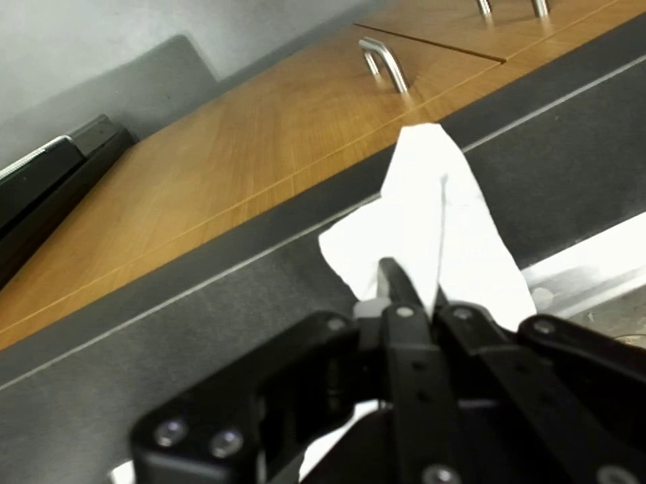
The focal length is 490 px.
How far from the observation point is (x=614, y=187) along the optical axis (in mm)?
182

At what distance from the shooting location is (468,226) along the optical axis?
0.582 ft

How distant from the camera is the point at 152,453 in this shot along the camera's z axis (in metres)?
0.080

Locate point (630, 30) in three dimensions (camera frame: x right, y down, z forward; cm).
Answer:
(11.3, -7.8, 18.3)

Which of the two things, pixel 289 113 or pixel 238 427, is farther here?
pixel 289 113

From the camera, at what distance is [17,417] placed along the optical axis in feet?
0.661

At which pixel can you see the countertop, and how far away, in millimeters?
(594, 174), 179 millimeters

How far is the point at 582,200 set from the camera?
0.601 ft

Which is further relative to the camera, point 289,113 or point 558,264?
point 289,113

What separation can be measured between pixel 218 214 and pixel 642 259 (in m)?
0.245

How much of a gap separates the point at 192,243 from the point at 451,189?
18.8 cm

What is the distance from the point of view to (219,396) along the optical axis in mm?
94

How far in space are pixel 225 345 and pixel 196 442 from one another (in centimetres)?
11.4

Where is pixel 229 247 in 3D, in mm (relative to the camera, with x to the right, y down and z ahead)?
(-38, 2, 200)

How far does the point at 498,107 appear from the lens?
0.604ft

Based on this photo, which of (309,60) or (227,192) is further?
(309,60)

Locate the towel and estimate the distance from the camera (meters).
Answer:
(426, 214), 0.172 meters

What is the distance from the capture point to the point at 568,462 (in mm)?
73

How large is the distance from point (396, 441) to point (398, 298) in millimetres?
67
